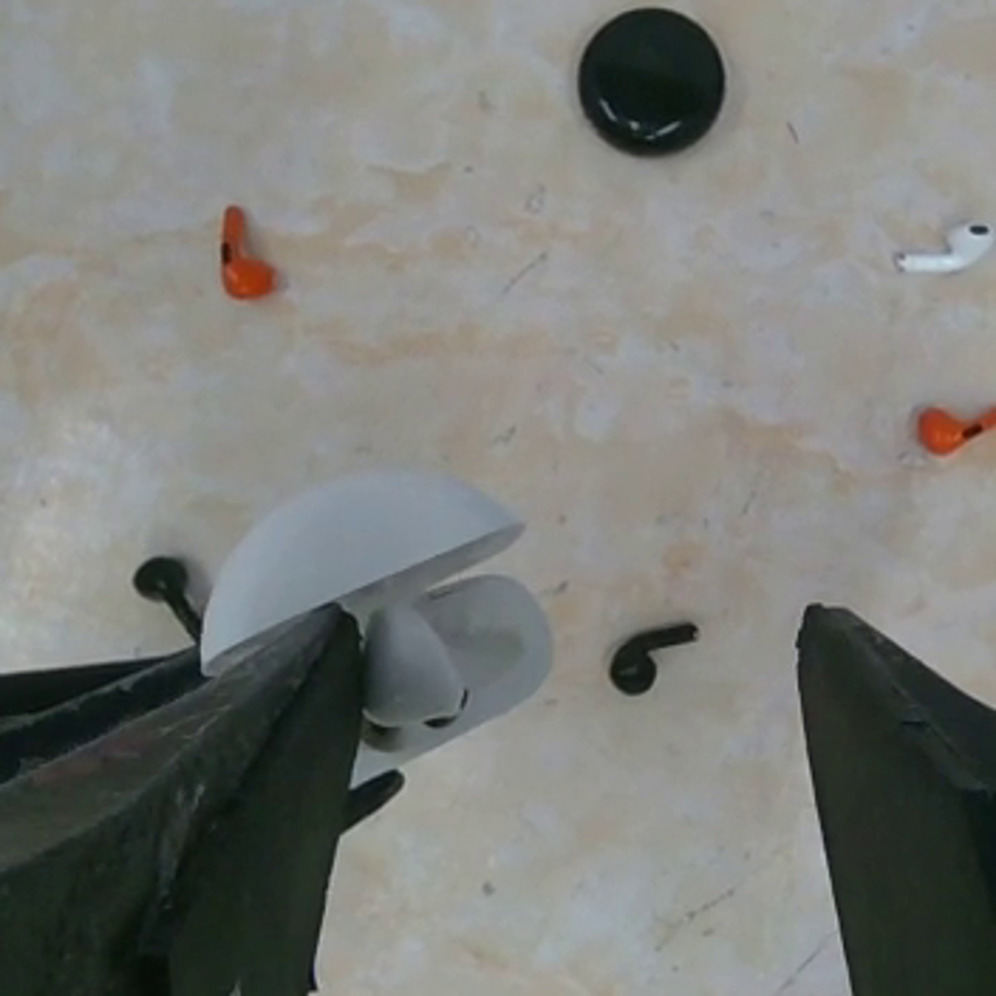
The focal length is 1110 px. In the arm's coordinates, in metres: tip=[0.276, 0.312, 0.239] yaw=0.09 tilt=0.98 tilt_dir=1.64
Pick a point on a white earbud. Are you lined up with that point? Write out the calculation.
White earbud: pixel (397, 660)
Where the gripper would land if lowered vertically: (578, 607)
Error right in the picture ≈ -0.026 m
Error up in the picture ≈ -0.005 m
Picture right, in the arm's axes = (cos(yaw), sin(yaw)) = (cos(0.09), sin(0.09)) = (0.996, 0.090)
Picture up, in the arm's axes = (-sin(yaw), cos(yaw)) = (-0.090, 0.996)
Move = error right × picture right + error up × picture up = -0.026 × (0.996, 0.090) + (-0.005) × (-0.090, 0.996) = (-0.025, -0.007) m
Target = tip + move = (0.276, 0.312) + (-0.025, -0.007) = (0.251, 0.305) m
Length of the move = √((-0.025)² + (-0.007)²) = 0.026 m
Lined up (within 0.02 m)? 0.026 ≥ 0.02, so no
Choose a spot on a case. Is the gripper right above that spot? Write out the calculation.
Case: pixel (454, 638)
Where the gripper would land if lowered vertically: (578, 607)
Error right in the picture ≈ -0.018 m
Error up in the picture ≈ -0.002 m
Picture right, in the arm's axes = (cos(yaw), sin(yaw)) = (cos(0.09), sin(0.09)) = (0.996, 0.090)
Picture up, in the arm's axes = (-sin(yaw), cos(yaw)) = (-0.090, 0.996)
Move = error right × picture right + error up × picture up = -0.018 × (0.996, 0.090) + (-0.002) × (-0.090, 0.996) = (-0.018, -0.004) m
Target = tip + move = (0.276, 0.312) + (-0.018, -0.004) = (0.258, 0.308) m
Length of the move = √((-0.018)² + (-0.004)²) = 0.018 m
Lined up (within 0.02 m)? 0.018 < 0.02, so yes
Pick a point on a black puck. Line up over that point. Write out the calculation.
Black puck: pixel (652, 83)
Where the gripper would land if lowered vertically: (578, 607)
Error right in the picture ≈ 0.022 m
Error up in the picture ≈ 0.170 m
Picture right, in the arm's axes = (cos(yaw), sin(yaw)) = (cos(0.09), sin(0.09)) = (0.996, 0.090)
Picture up, in the arm's axes = (-sin(yaw), cos(yaw)) = (-0.090, 0.996)
Move = error right × picture right + error up × picture up = 0.022 × (0.996, 0.090) + 0.170 × (-0.090, 0.996) = (0.007, 0.171) m
Target = tip + move = (0.276, 0.312) + (0.007, 0.171) = (0.283, 0.483) m
Length of the move = √(0.007² + 0.171²) = 0.171 m
Lined up before moving (within 0.02 m)? 0.171 ≥ 0.02, so no
